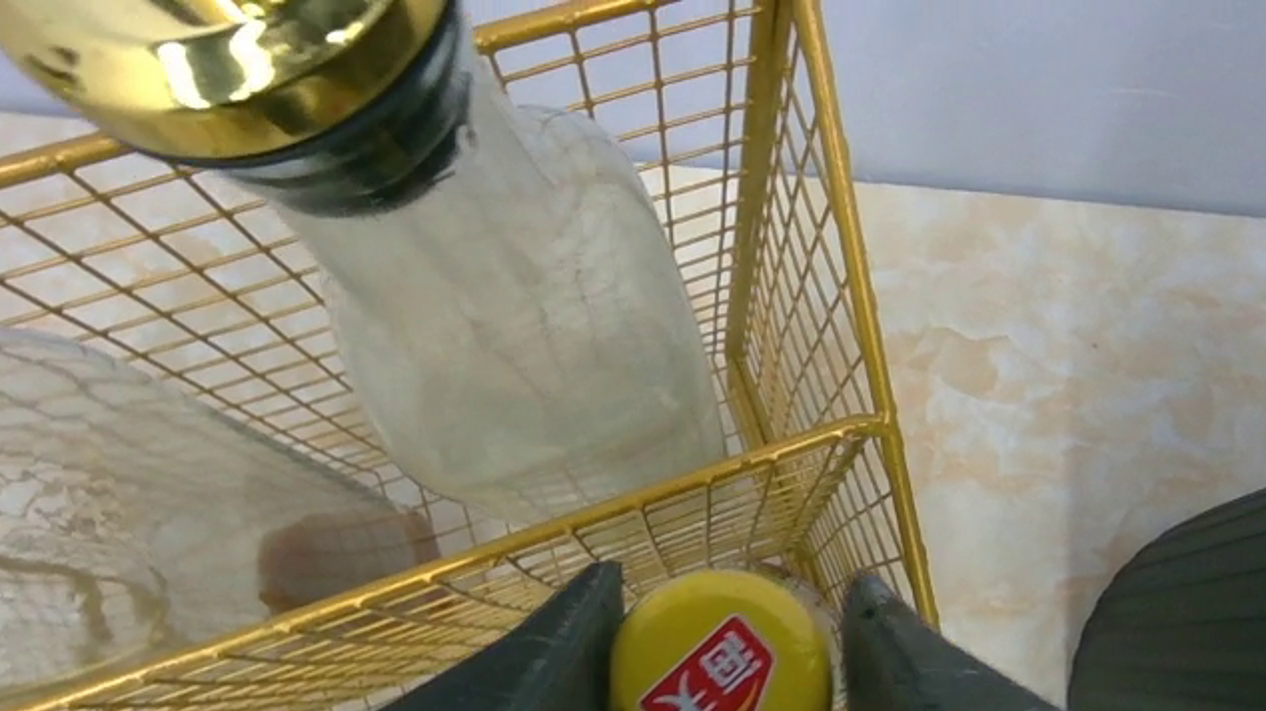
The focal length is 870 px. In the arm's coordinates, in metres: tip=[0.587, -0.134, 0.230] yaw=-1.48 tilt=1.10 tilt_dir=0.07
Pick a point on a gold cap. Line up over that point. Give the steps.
Gold cap: pixel (264, 72)
Going straight down, the gripper lands at: (724, 591)
Offset right in the picture ≈ -0.037 m
Offset up in the picture ≈ 0.027 m
Picture right, in the arm's axes = (cos(yaw), sin(yaw)) = (cos(-1.48), sin(-1.48)) = (0.091, -0.996)
Picture up, in the arm's axes = (-sin(yaw), cos(yaw)) = (0.996, 0.091)
Move = offset right * picture right + offset up * picture up = -0.037 * (0.091, -0.996) + 0.027 * (0.996, 0.091) = (0.024, 0.039) m
Target = tip + move = (0.587, -0.134) + (0.024, 0.039) = (0.611, -0.095) m
Length of the move = sqrt(0.024^2 + 0.039^2) = 0.046 m
Lined up to begin with (within 0.02 m)? 0.046 >= 0.02, so no
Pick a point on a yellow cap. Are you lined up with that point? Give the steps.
Yellow cap: pixel (723, 684)
Going straight down, the gripper lands at: (724, 591)
Offset right in the picture ≈ -0.001 m
Offset up in the picture ≈ -0.016 m
Picture right, in the arm's axes = (cos(yaw), sin(yaw)) = (cos(-1.48), sin(-1.48)) = (0.091, -0.996)
Picture up, in the arm's axes = (-sin(yaw), cos(yaw)) = (0.996, 0.091)
Move = offset right * picture right + offset up * picture up = -0.001 * (0.091, -0.996) + (-0.016) * (0.996, 0.091) = (-0.016, 0.000) m
Target = tip + move = (0.587, -0.134) + (-0.016, 0.000) = (0.571, -0.134) m
Length of the move = sqrt((-0.016)^2 + 0.000^2) = 0.016 m
Lined up (within 0.02 m)? 0.016 < 0.02, so yes
